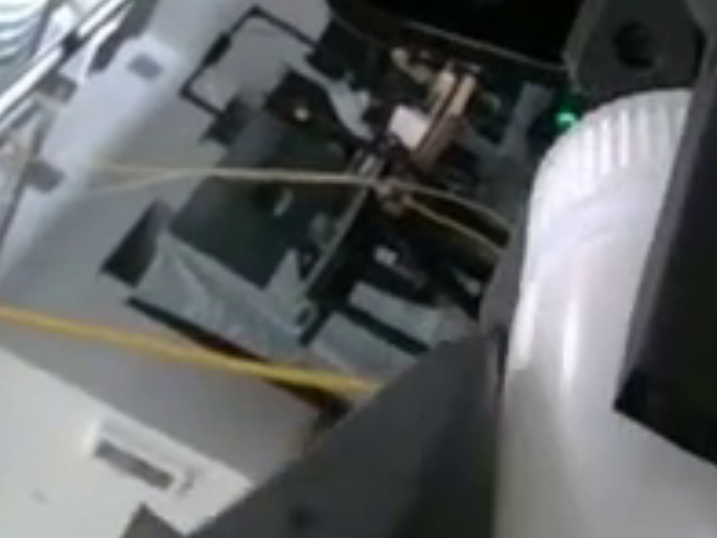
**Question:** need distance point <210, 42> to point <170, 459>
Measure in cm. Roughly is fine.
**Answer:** 201

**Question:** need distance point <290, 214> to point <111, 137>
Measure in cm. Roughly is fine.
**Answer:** 154

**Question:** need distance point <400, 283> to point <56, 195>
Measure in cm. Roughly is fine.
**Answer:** 186

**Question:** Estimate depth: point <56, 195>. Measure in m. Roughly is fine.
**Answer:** 5.75

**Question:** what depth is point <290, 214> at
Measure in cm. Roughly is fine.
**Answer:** 459

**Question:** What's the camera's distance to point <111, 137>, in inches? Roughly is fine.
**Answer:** 228

